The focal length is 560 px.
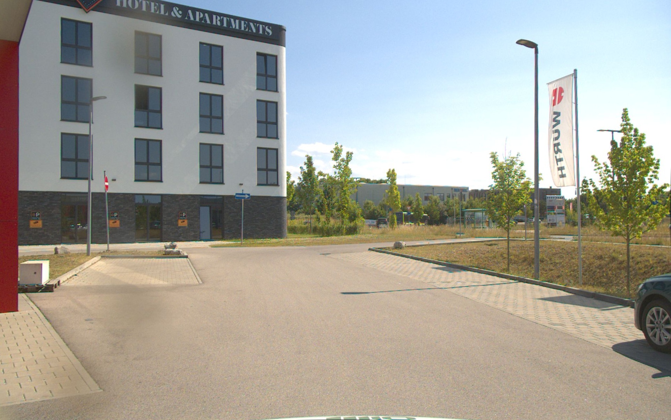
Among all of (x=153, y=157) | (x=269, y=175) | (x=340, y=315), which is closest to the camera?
(x=340, y=315)

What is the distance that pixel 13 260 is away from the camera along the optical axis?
8.69 metres

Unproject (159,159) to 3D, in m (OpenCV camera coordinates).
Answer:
(-11.43, -2.81, 35.63)

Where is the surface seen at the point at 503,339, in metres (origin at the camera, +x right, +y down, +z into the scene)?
(2.08, 1.62, 7.22)

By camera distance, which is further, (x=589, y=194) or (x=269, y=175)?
(x=269, y=175)

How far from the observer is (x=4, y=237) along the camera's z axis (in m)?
8.61

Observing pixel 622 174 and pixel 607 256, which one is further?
pixel 607 256

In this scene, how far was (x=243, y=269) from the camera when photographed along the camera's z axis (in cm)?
1702

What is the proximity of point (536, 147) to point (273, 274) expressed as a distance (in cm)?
781

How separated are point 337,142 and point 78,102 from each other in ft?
61.1

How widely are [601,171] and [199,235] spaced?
2595cm

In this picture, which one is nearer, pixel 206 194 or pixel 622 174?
pixel 622 174

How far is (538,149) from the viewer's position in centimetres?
1492

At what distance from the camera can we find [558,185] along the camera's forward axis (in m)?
21.7

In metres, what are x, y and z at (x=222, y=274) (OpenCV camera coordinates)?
(-3.22, 1.76, 15.35)

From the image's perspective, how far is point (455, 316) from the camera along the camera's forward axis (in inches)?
355

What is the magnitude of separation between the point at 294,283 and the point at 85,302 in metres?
4.78

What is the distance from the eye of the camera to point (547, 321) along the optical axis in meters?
8.80

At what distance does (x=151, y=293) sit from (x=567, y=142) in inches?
625

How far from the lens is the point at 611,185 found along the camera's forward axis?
1757 centimetres

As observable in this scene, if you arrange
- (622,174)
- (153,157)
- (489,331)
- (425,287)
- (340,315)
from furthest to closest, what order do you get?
1. (153,157)
2. (622,174)
3. (425,287)
4. (340,315)
5. (489,331)

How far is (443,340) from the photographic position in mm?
7102

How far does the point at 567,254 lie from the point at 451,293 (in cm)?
1433
